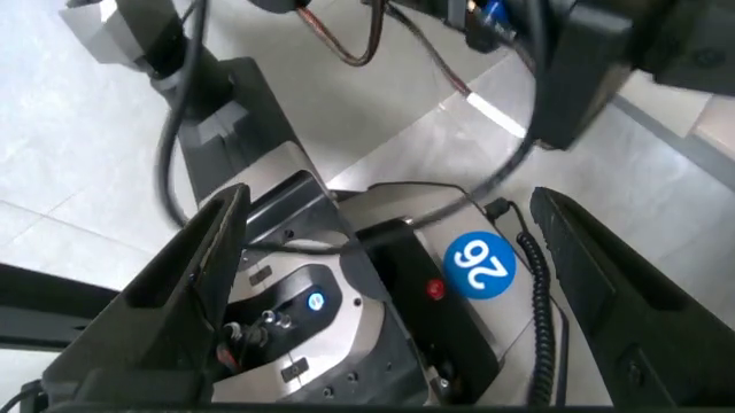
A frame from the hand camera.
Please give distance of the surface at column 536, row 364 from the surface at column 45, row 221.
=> About 91.1 centimeters
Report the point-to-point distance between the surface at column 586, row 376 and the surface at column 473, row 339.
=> About 25.3 centimeters
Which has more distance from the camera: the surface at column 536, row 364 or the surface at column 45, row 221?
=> The surface at column 45, row 221
